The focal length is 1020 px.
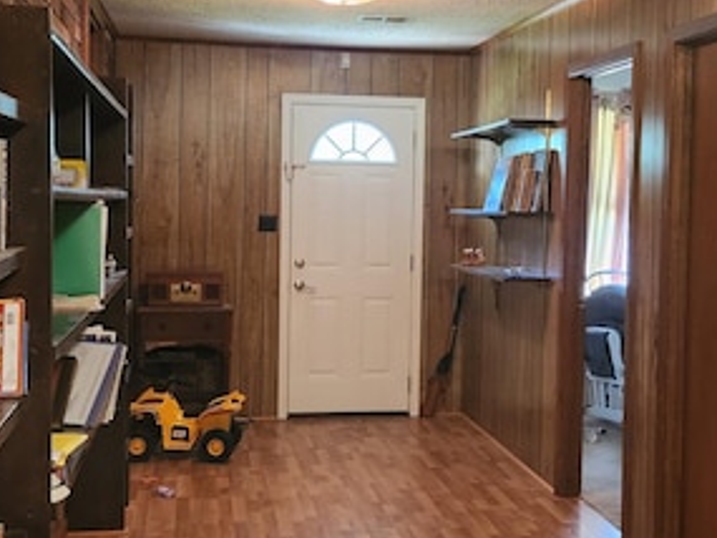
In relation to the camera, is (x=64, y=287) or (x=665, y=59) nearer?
(x=64, y=287)

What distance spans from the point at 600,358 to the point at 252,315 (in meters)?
2.14

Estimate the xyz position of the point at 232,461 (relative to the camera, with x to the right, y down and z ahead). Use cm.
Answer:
(-66, 101, 542)

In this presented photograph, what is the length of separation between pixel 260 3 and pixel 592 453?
3.05m

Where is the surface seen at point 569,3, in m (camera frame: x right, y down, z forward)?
(0.98, -1.23, 4.69)

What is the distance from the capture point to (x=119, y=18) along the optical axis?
556 cm

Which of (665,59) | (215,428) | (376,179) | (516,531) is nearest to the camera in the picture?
(665,59)

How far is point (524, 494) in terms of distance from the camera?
4.85 m

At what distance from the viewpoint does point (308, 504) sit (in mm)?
4648

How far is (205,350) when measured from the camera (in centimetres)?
605

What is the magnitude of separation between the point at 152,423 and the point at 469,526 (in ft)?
6.48

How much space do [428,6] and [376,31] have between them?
819 mm

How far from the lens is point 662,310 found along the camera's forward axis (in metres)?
3.66

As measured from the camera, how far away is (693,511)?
3598mm

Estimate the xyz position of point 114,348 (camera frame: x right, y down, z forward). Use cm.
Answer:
(-77, 25, 326)

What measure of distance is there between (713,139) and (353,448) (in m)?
2.98

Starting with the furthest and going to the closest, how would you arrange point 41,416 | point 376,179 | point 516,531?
point 376,179
point 516,531
point 41,416

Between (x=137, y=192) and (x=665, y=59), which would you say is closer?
(x=665, y=59)

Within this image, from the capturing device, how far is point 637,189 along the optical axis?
154 inches

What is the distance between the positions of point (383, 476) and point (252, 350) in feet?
5.32

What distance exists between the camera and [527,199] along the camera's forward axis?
5.04m

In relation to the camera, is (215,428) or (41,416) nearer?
(41,416)

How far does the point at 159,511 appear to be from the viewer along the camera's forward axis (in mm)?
4531
